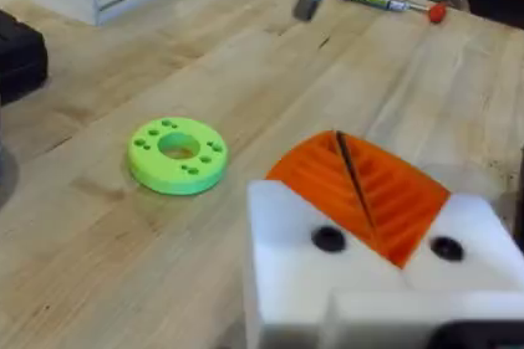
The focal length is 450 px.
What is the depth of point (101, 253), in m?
0.329
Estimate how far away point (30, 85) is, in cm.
46.4
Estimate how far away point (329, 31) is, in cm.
69.4
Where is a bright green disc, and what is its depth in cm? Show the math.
Location: (177, 148)
Edges: (128, 156), (225, 156)
Apparent span = 225 − 128 = 97 px
Physical span ≈ 8.4 cm
Depth = focal length × physical span ÷ apparent span = 450 × 8.4 ÷ 97 = 39.0 cm
